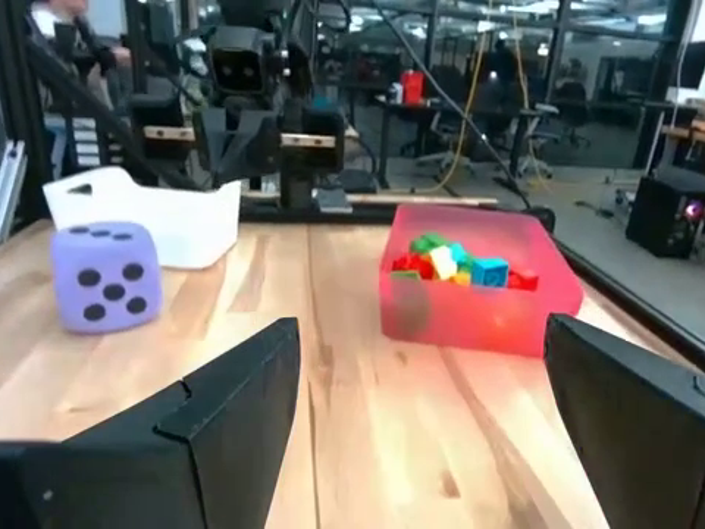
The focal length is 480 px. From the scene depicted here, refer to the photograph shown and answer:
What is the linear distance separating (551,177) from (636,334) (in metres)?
4.79

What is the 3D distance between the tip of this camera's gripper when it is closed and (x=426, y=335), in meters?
0.34

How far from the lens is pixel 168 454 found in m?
0.06

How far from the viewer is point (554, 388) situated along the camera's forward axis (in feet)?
0.33

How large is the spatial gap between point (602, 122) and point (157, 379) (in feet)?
16.90

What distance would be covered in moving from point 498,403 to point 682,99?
13.268 ft

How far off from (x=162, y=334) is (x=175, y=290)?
3.57 inches

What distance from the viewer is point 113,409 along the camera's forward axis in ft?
1.16

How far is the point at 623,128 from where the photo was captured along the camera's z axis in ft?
15.02

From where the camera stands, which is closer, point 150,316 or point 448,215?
point 150,316

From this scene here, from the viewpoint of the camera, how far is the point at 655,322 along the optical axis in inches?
19.07

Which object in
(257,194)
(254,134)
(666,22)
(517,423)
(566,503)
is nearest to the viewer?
(566,503)

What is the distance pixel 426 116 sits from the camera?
4169mm

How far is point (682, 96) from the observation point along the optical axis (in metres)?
3.38

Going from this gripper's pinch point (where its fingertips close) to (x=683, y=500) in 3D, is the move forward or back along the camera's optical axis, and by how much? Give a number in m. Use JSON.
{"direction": "back", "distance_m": 0.046}

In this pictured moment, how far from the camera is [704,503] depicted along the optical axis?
0.06 m

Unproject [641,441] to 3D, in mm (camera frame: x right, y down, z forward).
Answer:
(45, 27, 70)

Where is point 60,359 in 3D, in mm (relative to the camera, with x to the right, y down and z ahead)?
(-235, 77, 403)

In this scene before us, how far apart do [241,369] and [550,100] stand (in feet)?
16.66

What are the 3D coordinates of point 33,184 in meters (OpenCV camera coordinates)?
(-0.434, -0.109, 0.680)

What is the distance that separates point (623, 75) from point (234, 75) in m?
5.07

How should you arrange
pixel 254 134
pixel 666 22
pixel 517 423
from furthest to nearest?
pixel 666 22 → pixel 254 134 → pixel 517 423

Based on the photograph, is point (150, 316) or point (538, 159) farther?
point (538, 159)

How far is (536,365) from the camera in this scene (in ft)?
1.39

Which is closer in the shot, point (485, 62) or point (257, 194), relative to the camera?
point (257, 194)

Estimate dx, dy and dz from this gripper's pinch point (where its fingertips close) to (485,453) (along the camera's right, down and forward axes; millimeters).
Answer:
(75, 114, 220)

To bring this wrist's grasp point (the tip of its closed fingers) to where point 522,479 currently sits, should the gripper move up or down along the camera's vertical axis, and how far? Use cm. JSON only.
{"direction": "down", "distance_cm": 12.4}
